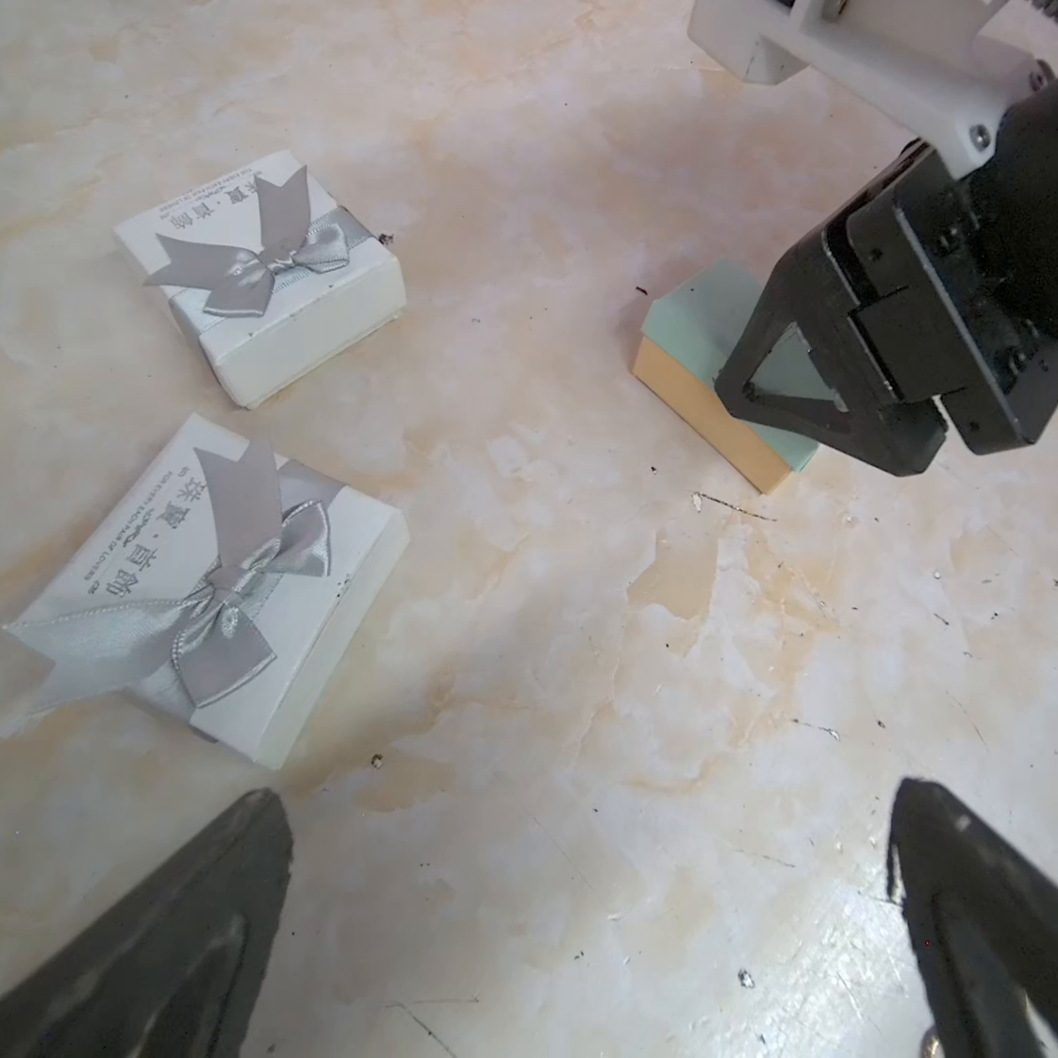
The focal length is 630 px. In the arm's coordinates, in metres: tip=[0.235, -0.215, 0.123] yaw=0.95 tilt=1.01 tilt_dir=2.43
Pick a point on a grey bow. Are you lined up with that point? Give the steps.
Grey bow: at (108, 647)
Spot straight below the gripper: (533, 845)
Error right in the image: about -0.113 m
Error up in the image: about 0.041 m
Image right, in the arm's axes = (cos(yaw), sin(yaw)) = (cos(0.95), sin(0.95)) = (0.582, 0.813)
Image up, in the arm's axes = (-sin(yaw), cos(yaw)) = (-0.813, 0.582)
Move = error right * image right + error up * image up = -0.113 * (0.582, 0.813) + 0.041 * (-0.813, 0.582) = (-0.099, -0.068) m
Goal = tip + move = (0.235, -0.215) + (-0.099, -0.068) = (0.136, -0.283) m
Length of the move = sqrt((-0.099)^2 + (-0.068)^2) = 0.120 m
Lined up (within 0.02 m)? 0.120 >= 0.02, so no
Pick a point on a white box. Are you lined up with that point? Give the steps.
White box: at (328, 309)
Spot straight below the gripper: (533, 845)
Error right in the image: about -0.084 m
Error up in the image: about 0.162 m
Image right, in the arm's axes = (cos(yaw), sin(yaw)) = (cos(0.95), sin(0.95)) = (0.582, 0.813)
Image up, in the arm's axes = (-sin(yaw), cos(yaw)) = (-0.813, 0.582)
Move = error right * image right + error up * image up = -0.084 * (0.582, 0.813) + 0.162 * (-0.813, 0.582) = (-0.181, 0.026) m
Goal = tip + move = (0.235, -0.215) + (-0.181, 0.026) = (0.054, -0.189) m
Length of the move = sqrt((-0.181)^2 + 0.026^2) = 0.183 m
Lined up (within 0.02 m)? 0.183 >= 0.02, so no
